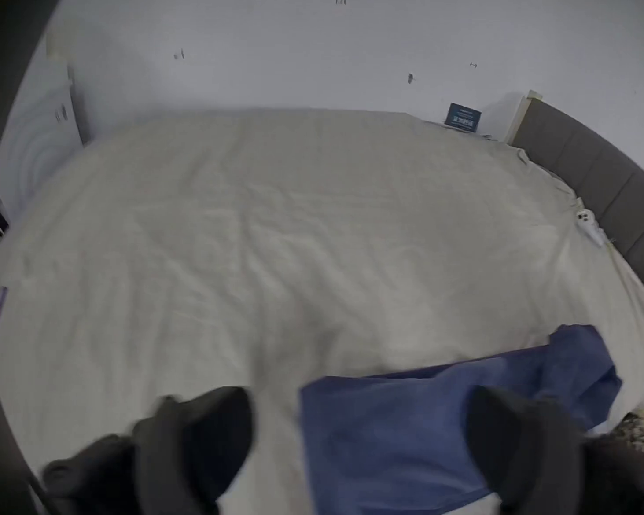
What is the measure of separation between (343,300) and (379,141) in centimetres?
53.6

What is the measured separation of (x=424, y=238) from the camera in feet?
1.243

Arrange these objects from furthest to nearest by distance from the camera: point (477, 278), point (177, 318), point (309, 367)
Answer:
point (477, 278) → point (177, 318) → point (309, 367)

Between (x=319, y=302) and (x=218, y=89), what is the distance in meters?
1.053

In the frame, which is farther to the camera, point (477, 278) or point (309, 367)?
point (477, 278)

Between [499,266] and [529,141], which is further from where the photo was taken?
[529,141]

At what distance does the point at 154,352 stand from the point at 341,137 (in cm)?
64.6

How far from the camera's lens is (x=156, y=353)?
0.232 meters

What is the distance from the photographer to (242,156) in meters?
0.523

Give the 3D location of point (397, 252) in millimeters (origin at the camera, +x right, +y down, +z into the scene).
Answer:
(110, -8, 354)

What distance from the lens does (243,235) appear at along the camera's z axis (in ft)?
1.167

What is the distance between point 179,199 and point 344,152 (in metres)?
0.386

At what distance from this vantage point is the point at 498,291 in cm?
31.4

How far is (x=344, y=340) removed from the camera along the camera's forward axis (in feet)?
0.860

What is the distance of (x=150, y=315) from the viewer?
26.1 cm

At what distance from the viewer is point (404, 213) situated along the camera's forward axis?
418 mm

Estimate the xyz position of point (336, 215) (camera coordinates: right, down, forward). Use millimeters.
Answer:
(23, -67, 400)

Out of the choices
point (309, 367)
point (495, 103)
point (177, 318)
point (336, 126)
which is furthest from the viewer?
point (495, 103)

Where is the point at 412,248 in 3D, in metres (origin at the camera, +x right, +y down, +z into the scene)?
(0.136, -0.015, 0.362)

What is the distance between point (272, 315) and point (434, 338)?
19.3 centimetres

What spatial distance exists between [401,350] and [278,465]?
7.01 inches

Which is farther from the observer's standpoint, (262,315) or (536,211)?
(536,211)

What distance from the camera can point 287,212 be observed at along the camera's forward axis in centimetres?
39.5
